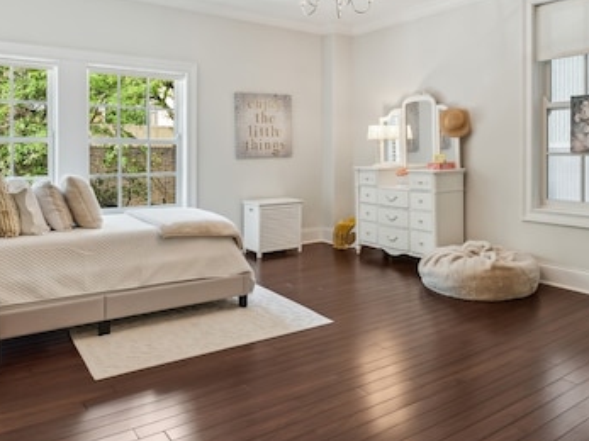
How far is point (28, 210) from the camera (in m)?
3.338
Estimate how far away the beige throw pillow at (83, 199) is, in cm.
366.4
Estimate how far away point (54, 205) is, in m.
3.568
